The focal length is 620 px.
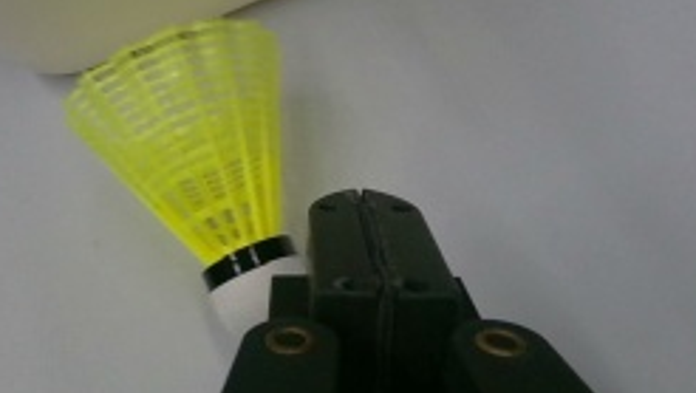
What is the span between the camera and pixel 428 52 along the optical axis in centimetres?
21.4

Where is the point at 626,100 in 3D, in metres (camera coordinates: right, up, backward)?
(0.086, 0.030, -0.199)

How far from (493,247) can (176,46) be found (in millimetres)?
105

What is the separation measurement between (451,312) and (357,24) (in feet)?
0.548

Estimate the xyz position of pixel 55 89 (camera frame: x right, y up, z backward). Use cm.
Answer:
(-11.1, 4.1, -22.4)

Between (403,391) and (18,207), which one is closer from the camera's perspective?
(403,391)

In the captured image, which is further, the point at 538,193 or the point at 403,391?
the point at 538,193

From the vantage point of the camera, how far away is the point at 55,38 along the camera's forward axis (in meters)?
0.198

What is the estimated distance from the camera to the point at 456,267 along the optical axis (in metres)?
0.179

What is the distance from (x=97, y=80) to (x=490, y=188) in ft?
0.386

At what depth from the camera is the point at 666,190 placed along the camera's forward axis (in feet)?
0.603

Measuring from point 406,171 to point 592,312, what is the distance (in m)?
0.066

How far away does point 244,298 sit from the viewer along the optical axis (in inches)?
6.24

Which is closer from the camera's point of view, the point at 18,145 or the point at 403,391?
the point at 403,391

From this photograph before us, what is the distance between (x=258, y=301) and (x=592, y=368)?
8.8 cm

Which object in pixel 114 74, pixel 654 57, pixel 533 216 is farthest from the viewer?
pixel 654 57

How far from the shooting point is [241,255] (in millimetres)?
157

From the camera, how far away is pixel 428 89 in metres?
0.208

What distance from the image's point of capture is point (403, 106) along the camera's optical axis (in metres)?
0.206

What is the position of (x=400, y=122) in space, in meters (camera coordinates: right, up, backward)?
(0.017, 0.024, -0.203)

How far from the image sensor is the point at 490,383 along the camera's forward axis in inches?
2.47

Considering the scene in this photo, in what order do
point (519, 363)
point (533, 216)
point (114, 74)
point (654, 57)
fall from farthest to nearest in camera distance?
point (654, 57), point (533, 216), point (114, 74), point (519, 363)

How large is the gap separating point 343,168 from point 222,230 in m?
0.052
